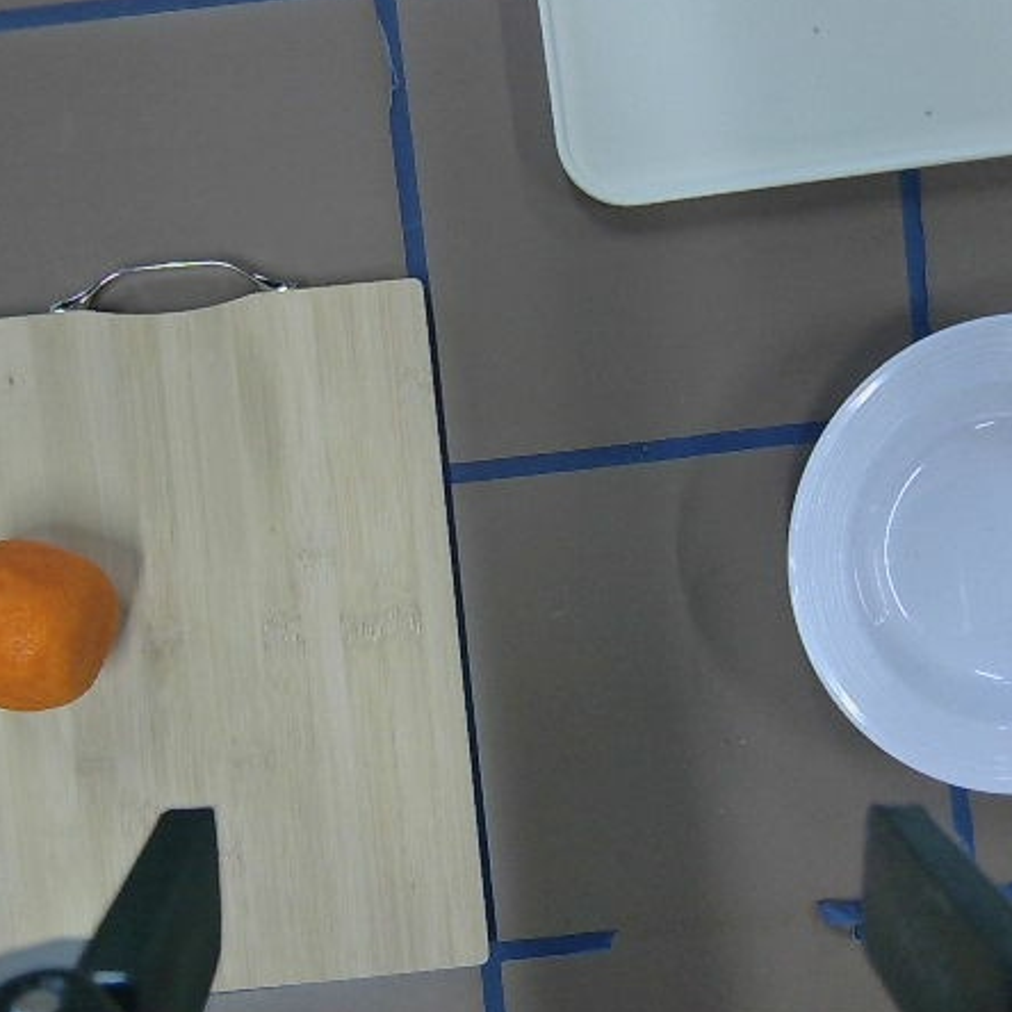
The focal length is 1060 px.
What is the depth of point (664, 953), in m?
0.52
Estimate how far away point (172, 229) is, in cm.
50.9
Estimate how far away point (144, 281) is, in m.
0.51
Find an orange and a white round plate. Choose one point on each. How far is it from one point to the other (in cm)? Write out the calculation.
Orange: pixel (26, 611), depth ≈ 43.9 cm
White round plate: pixel (972, 539), depth ≈ 50.8 cm
Difference across the image ≈ 42.8 cm
Depth difference = 50.8 - 43.9 = 6.9 cm
Straight-line distance = √(difference across the image² + depth difference²) = √(42.8² + 6.9²) = 43.4 cm
